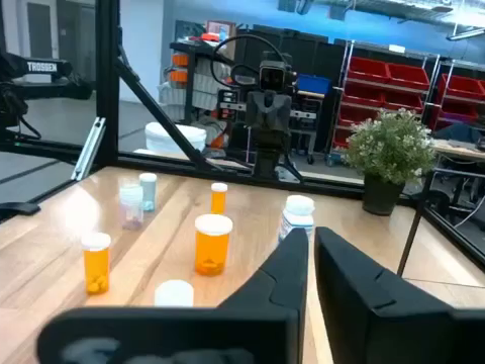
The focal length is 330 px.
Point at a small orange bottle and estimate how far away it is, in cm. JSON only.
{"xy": [97, 241], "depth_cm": 33.0}
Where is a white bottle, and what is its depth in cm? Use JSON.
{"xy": [299, 206], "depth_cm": 46.4}
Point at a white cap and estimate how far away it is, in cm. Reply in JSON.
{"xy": [173, 292], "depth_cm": 27.7}
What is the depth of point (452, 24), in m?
4.30
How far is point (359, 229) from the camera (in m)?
0.62
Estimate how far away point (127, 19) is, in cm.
436.4
